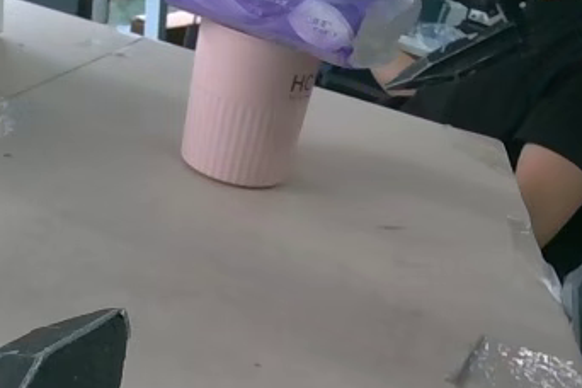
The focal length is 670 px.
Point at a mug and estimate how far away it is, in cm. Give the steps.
Position in the image: (247, 109)
Edge pixels: (222, 180), (261, 39)
Apparent size = sqrt((261 - 222)^2 + (180 - 39)^2) = 146 px
Physical size ≈ 9.2 cm
Distance from the camera = focal length * physical size / apparent size = 670 * 9.2 / 146 = 42.2 cm
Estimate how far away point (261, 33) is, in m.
0.370
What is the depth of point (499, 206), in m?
0.532
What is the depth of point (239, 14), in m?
0.365
